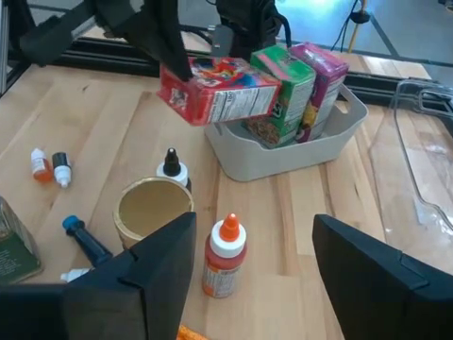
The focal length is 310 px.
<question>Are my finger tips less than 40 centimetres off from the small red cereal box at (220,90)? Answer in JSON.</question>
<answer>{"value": true}</answer>
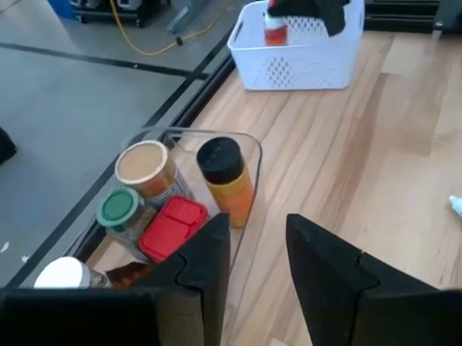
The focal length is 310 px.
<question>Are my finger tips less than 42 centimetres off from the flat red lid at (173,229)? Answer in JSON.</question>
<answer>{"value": true}</answer>
